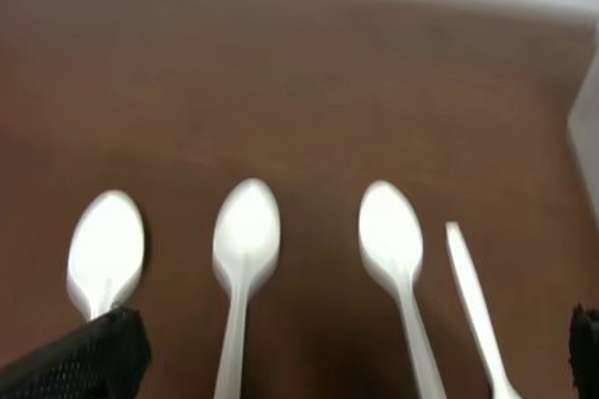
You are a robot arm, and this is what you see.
> How far in front of the end effector tip, along its axis, is the white plastic spoon @ column 388, row 221? Reply in plain English.
Roughly 0.166 m.
> The white plastic spoon @ column 388, row 221, left of the hand or right of it? Reply in plain English.
Right for the white plastic spoon @ column 388, row 221.
